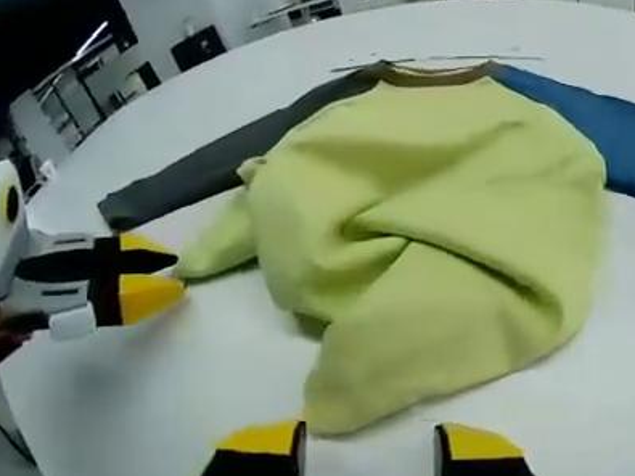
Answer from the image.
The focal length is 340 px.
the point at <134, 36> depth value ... 2456 mm
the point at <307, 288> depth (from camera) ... 152 mm
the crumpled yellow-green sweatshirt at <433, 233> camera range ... 152 mm
